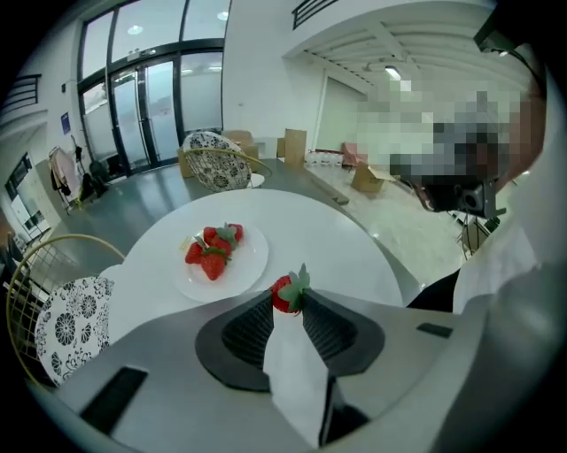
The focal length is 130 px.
Distance from camera: which is greater, the point at (200, 114) or the plate at (247, 266)?
the point at (200, 114)
What depth would a depth sensor at the camera report for the point at (224, 257)?
0.20 m
camera to the point at (167, 233) distance pls
0.25 m
Roughly how much farther back than the point at (407, 235) is the point at (398, 183)?
2.13 m
Please report the distance between the lens and the point at (244, 136).
2.05 m
